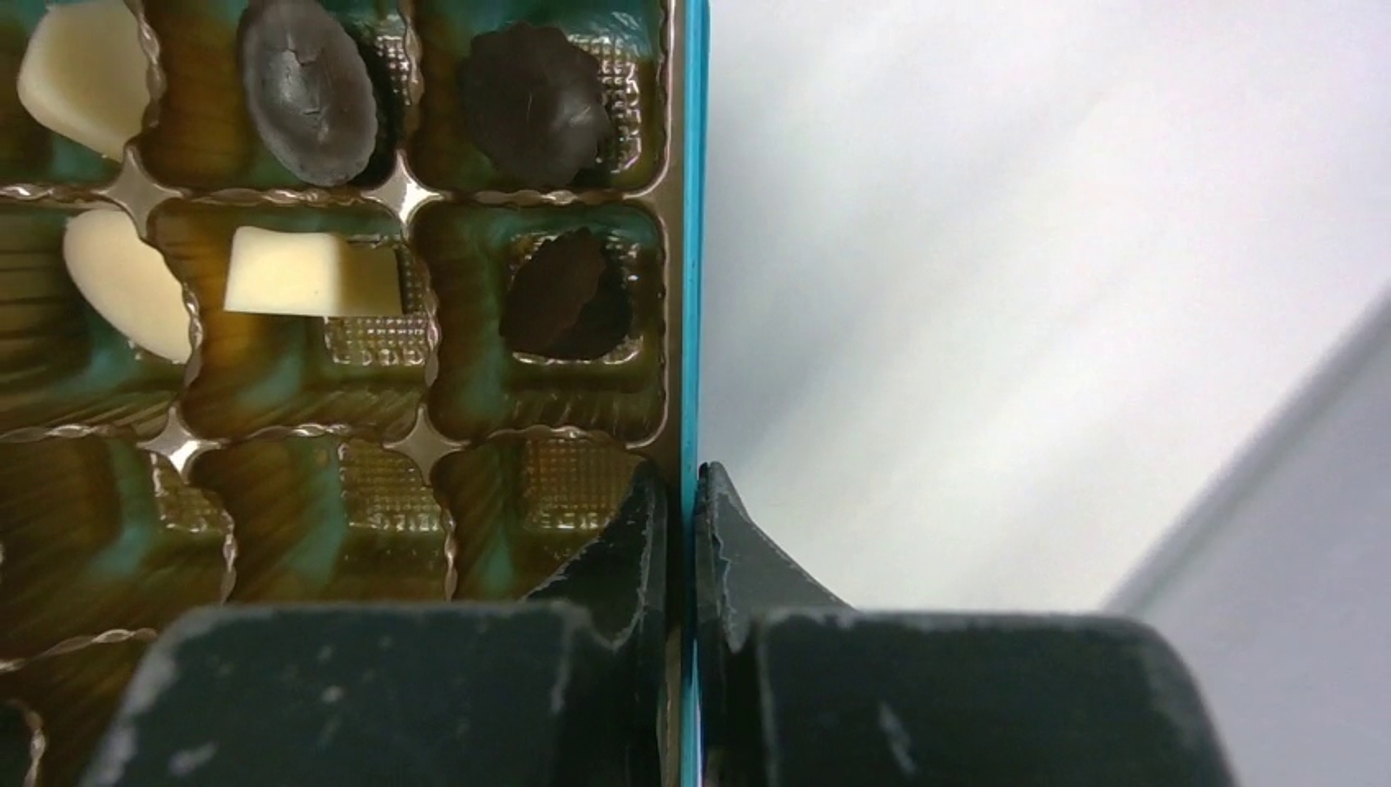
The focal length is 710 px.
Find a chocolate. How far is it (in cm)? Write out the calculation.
Pixel: (538, 123)
Edges: (463, 121), (602, 91)
Apparent size = √((602 − 463)² + (121 − 91)²) = 142 px
True size ≈ 3.1 cm
Distance from the camera = focal length × true size / apparent size = 710 × 3.1 / 142 = 15.5 cm
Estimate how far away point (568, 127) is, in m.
0.153
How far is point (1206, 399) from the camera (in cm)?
29.3
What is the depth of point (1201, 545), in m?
0.338
